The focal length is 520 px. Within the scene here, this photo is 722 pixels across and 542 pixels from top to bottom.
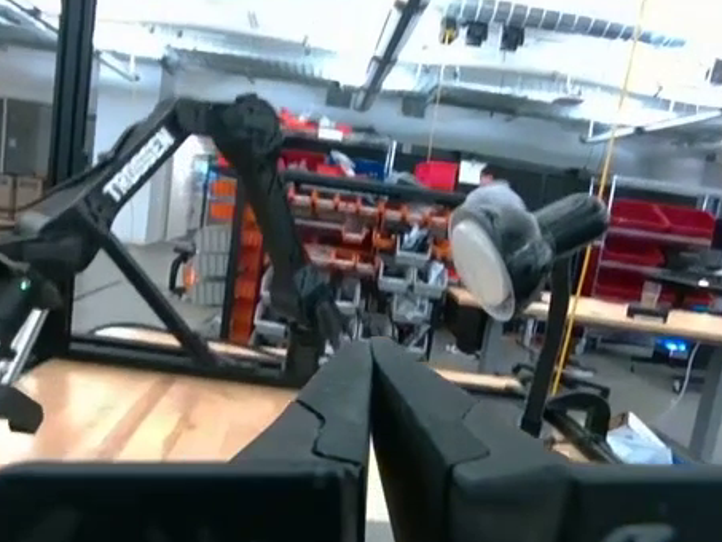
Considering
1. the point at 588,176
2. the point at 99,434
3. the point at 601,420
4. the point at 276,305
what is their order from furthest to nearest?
the point at 588,176
the point at 601,420
the point at 276,305
the point at 99,434

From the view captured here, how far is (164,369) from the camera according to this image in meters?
0.712

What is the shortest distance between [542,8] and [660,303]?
2.205 m

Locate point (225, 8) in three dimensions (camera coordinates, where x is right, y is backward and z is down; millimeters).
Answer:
(-1126, -4169, -2173)

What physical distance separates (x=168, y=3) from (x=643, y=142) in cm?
445.4

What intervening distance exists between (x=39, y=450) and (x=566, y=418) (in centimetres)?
66.3

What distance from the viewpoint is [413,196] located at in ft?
7.593

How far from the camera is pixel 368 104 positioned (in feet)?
15.782

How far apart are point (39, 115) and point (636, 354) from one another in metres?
5.428

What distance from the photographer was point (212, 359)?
28.51 inches

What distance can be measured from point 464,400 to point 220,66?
5199mm

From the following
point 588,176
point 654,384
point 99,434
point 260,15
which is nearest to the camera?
point 99,434

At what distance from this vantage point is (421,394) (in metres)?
0.077

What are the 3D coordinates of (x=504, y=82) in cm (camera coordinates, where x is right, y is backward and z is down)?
(129.0, -480.0, -171.8)

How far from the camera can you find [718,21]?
3837mm

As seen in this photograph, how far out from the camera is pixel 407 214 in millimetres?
2312

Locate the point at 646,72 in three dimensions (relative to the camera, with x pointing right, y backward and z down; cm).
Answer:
(234.3, -444.9, -164.2)

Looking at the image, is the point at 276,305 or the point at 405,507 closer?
the point at 405,507

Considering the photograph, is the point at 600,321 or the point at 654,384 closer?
the point at 600,321

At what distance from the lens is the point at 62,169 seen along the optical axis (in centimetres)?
65.5

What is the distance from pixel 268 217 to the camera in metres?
0.646

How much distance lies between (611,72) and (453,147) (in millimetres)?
1401

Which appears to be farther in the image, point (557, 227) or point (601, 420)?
point (601, 420)
